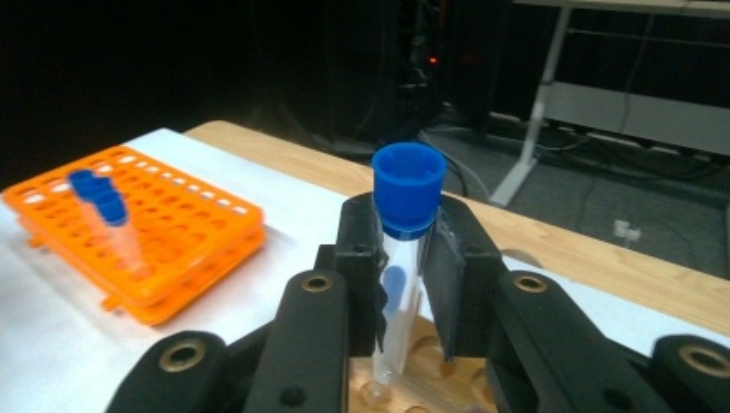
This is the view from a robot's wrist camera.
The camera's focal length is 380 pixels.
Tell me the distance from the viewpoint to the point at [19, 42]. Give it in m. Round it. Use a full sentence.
Relative to the camera, the point at [19, 42] sits at a depth of 0.94 m.
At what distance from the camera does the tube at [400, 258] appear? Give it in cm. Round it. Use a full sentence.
The z-distance from the camera to the tube at [400, 258] is 8 cm.
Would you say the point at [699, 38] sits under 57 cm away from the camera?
Nope
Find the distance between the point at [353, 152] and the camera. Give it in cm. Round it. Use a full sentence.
The estimated depth of the point at [353, 152] from the camera is 169 cm.
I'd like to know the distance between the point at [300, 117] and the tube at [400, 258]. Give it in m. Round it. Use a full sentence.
The direct distance between the point at [300, 117] and the tube at [400, 258] works out to 1.64 m.
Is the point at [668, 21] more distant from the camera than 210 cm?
Nope
